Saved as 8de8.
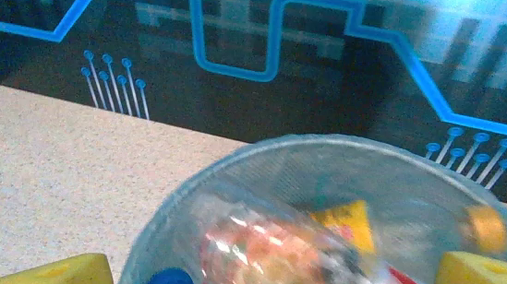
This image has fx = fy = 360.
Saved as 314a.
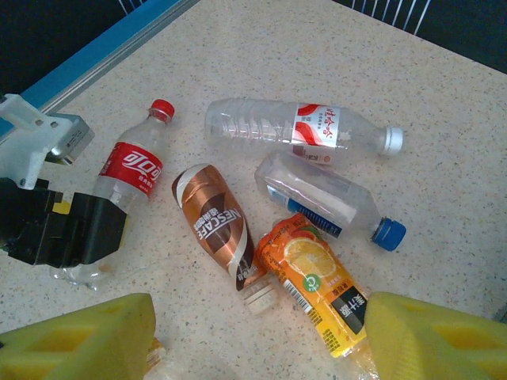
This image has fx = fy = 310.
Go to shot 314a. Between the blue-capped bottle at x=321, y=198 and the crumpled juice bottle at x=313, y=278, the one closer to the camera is the crumpled juice bottle.
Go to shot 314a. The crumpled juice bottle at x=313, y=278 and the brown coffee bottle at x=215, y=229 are 10.4 centimeters apart.
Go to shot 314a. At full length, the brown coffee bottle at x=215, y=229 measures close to 16.2 centimeters.
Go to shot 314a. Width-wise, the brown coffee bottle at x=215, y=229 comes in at 4.8 centimeters.
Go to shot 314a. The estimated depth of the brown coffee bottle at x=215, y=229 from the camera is 30.8 centimeters.
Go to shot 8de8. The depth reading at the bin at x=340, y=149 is 28.1 centimeters.
